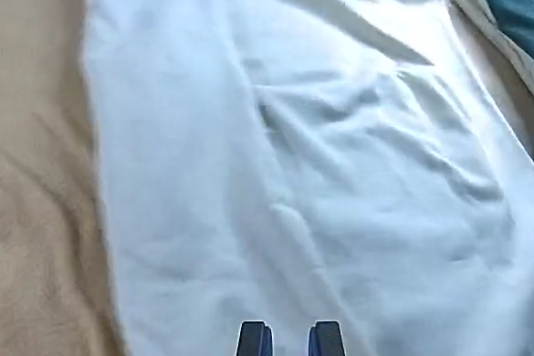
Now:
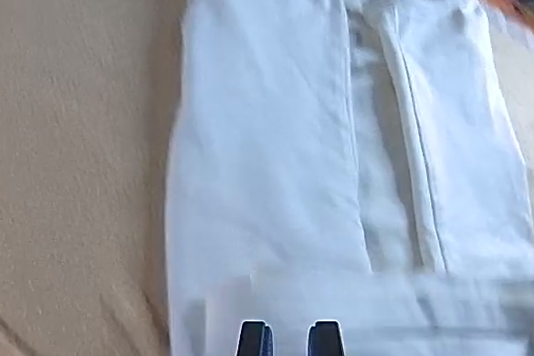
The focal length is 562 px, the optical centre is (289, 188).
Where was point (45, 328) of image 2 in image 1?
out of view
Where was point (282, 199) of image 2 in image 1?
[154, 48]
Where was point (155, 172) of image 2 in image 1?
[64, 47]
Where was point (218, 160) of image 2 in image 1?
[105, 33]
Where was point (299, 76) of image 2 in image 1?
out of view
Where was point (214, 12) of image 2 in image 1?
out of view
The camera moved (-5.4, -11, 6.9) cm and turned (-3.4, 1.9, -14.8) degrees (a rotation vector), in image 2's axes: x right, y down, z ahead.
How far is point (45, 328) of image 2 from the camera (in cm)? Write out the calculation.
In image 1: out of view, so can't triangulate
Depth by eye ≈ 14.2 cm
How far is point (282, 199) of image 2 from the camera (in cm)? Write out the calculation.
In image 1: (154, 48)
Lens distortion: too large to triangulate
Depth by eye ≈ 20.5 cm
